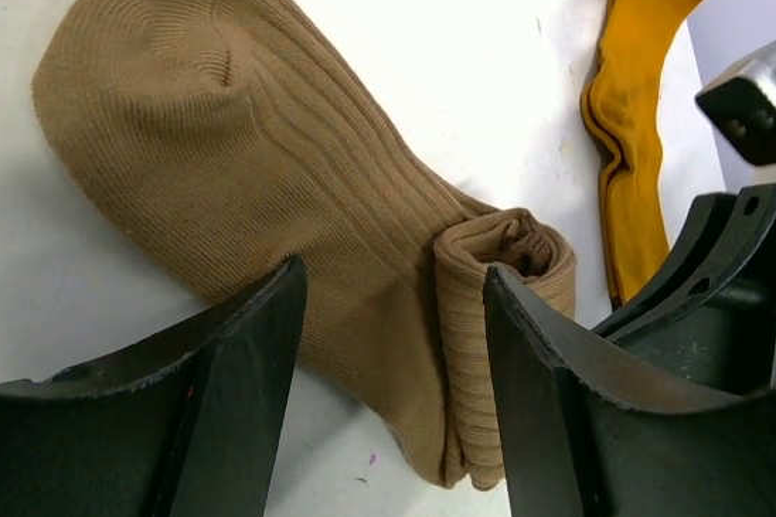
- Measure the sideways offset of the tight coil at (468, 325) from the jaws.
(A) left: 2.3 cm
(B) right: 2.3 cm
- B
